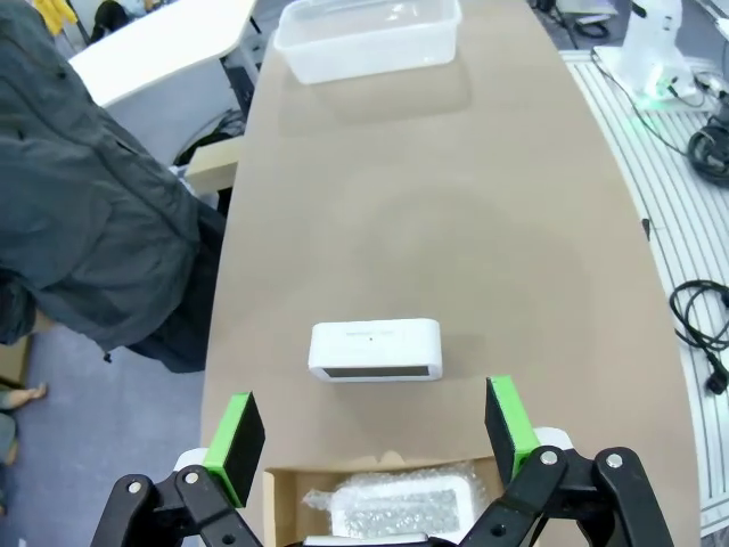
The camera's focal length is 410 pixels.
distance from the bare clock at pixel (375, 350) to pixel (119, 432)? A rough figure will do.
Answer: about 165 centimeters
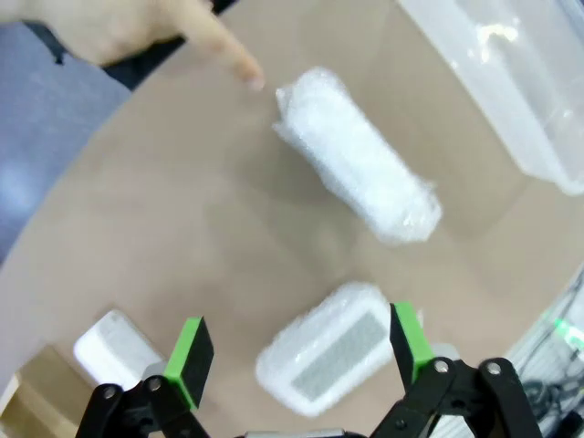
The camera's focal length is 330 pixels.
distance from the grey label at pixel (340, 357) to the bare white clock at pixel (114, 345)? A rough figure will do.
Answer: about 24 centimeters
